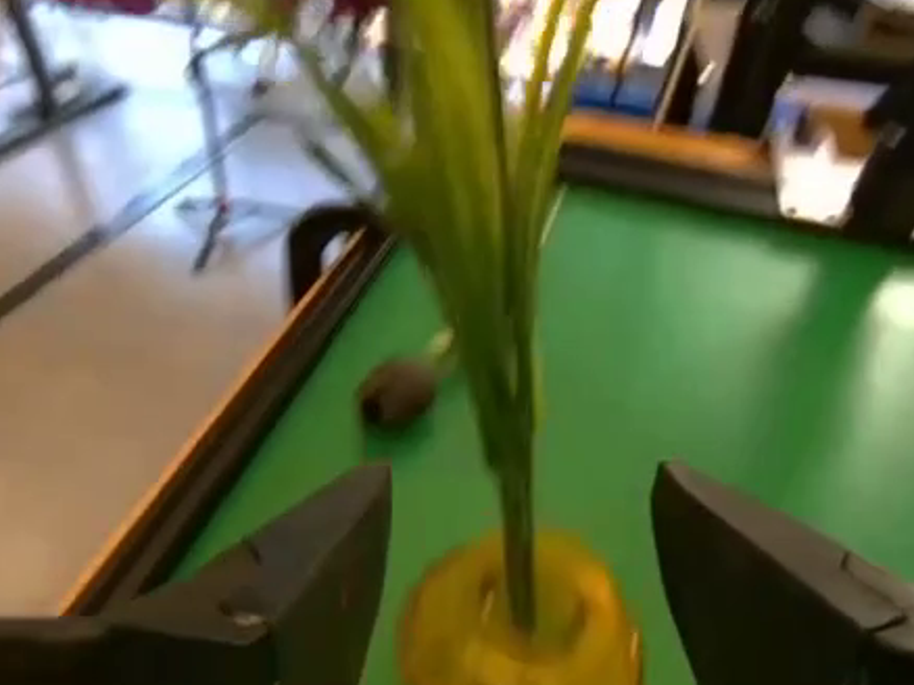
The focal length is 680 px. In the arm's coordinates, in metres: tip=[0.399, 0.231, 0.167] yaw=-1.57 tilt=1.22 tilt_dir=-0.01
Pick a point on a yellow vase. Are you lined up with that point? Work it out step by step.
Yellow vase: at (520, 640)
Spot straight below the gripper: below the picture
Offset right in the picture ≈ 0.009 m
Offset up in the picture ≈ 0.022 m
Picture right, in the arm's axes = (cos(yaw), sin(yaw)) = (cos(-1.57), sin(-1.57)) = (0.001, -1.000)
Picture up, in the arm's axes = (-sin(yaw), cos(yaw)) = (1.000, 0.001)
Move = offset right · picture right + offset up · picture up = 0.009 · (0.001, -1.000) + 0.022 · (1.000, 0.001) = (0.022, -0.009) m
New position = tip + move = (0.399, 0.231) + (0.022, -0.009) = (0.421, 0.222) m
Distance to move = √(0.022² + (-0.009)²) = 0.024 m
Lined up (within 0.02 m)? 0.024 ≥ 0.02, so no
